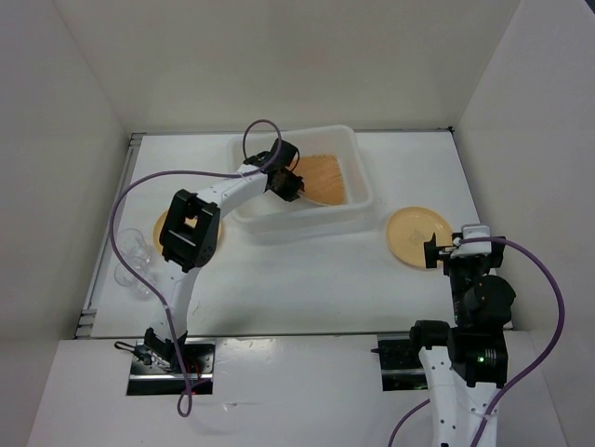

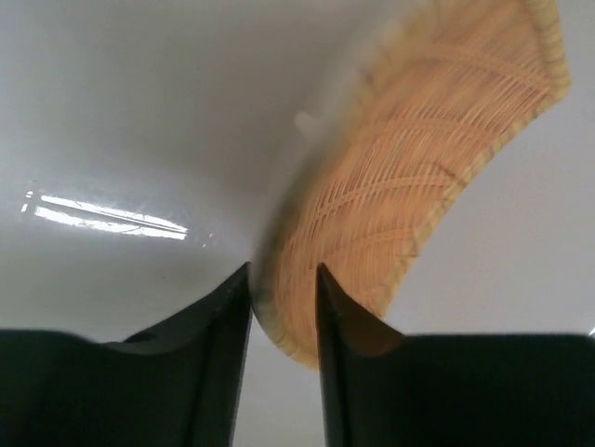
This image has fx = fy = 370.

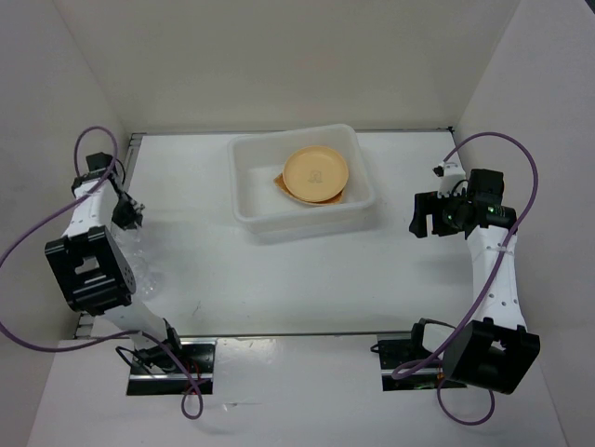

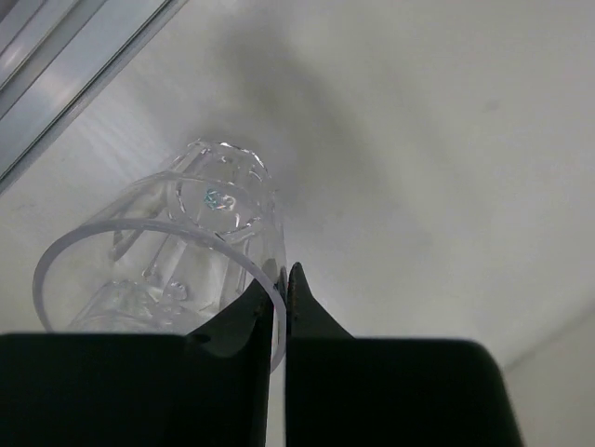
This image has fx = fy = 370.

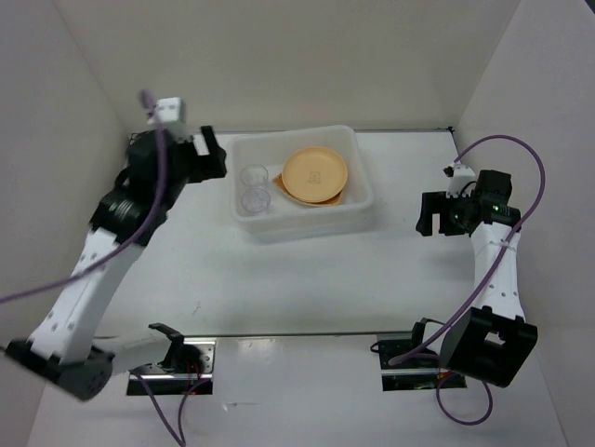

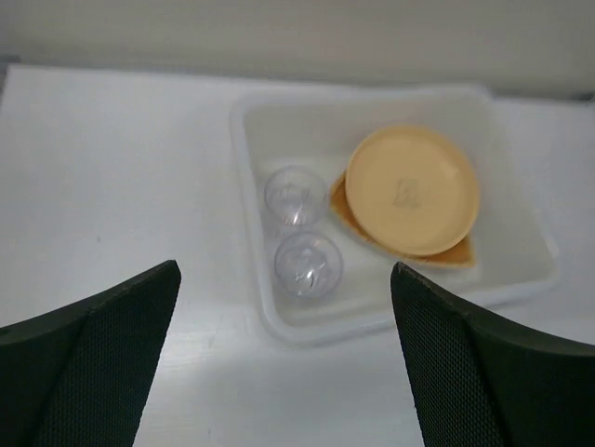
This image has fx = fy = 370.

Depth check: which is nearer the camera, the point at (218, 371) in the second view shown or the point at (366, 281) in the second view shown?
The point at (218, 371) in the second view shown.
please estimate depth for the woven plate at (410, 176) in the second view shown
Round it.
Approximately 22 centimetres.
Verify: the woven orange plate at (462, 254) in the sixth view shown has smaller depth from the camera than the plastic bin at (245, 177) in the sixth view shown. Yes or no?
No.
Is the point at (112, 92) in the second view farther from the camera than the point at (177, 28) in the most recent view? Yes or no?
No.
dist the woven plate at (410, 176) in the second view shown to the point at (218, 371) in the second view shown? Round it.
Approximately 17 centimetres.
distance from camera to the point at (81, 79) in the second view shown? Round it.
Approximately 11 centimetres.
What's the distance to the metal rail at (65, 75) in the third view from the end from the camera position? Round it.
Approximately 19 centimetres.
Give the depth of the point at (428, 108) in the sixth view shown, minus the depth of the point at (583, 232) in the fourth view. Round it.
28 centimetres.
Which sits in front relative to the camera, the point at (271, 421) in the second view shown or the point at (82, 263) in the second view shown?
The point at (82, 263) in the second view shown.
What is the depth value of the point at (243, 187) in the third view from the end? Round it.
Approximately 22 centimetres.
